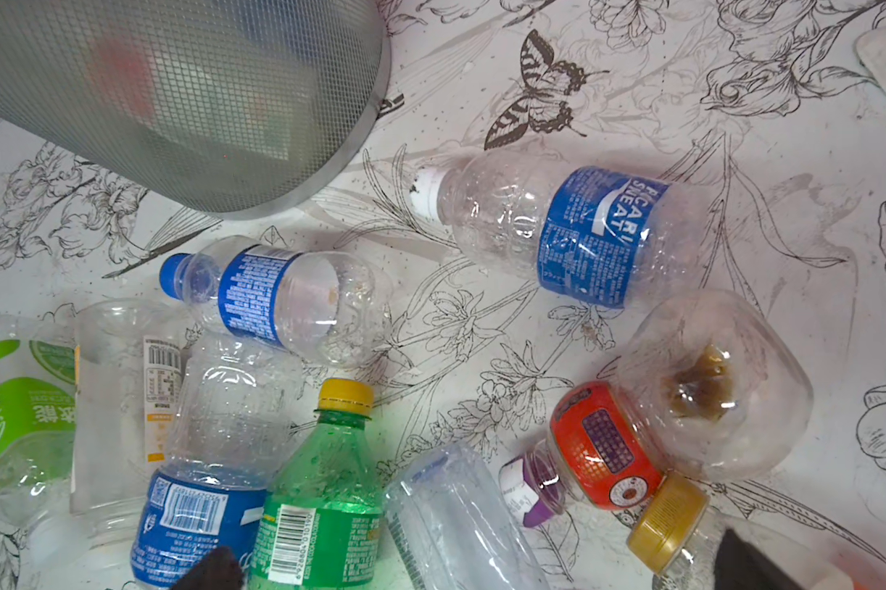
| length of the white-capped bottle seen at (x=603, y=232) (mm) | 161 |
